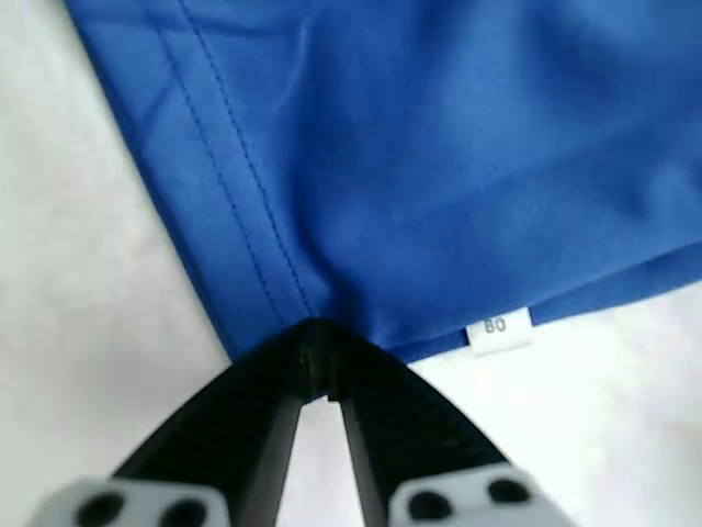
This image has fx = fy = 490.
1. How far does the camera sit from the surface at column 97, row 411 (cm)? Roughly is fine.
Approximately 13 cm.
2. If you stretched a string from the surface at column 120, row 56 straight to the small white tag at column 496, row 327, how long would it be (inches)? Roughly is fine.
I get 4 in.
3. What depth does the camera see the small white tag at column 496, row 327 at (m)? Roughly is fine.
Estimated at 0.12 m.
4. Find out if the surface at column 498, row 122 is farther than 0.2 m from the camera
No
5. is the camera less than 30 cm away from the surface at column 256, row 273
Yes
